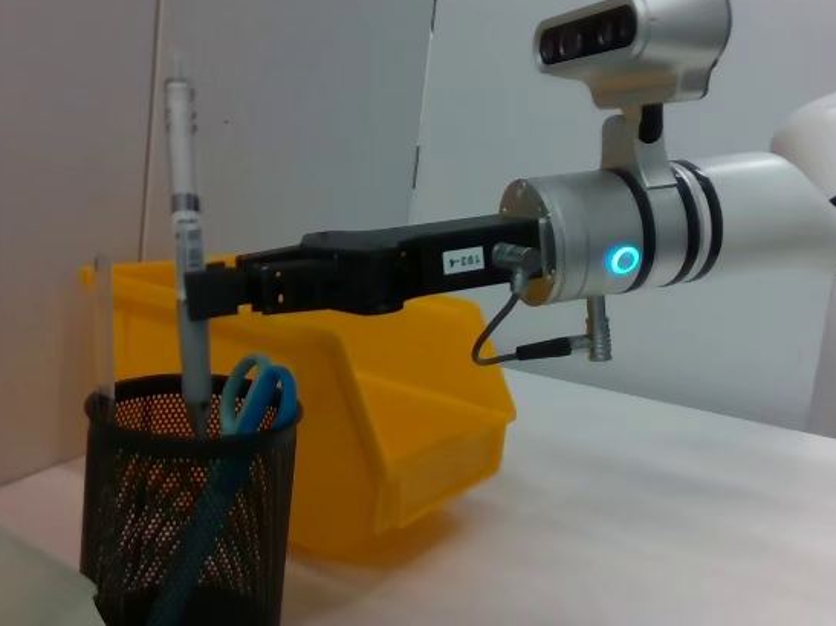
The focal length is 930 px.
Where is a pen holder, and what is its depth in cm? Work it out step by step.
Position in the image: (167, 492)
Edge pixels: (84, 498), (289, 504)
Size in pixels = √((289 − 84)² + (504 − 498)²) = 205 px
True size ≈ 7.7 cm
Distance from the camera = focal length × true size / size in pixels = 930 × 7.7 / 205 = 34.9 cm
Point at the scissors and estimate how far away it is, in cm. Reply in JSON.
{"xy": [272, 388], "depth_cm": 37.7}
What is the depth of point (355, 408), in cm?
44.1
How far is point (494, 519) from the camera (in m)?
0.545
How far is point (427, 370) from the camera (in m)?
0.566
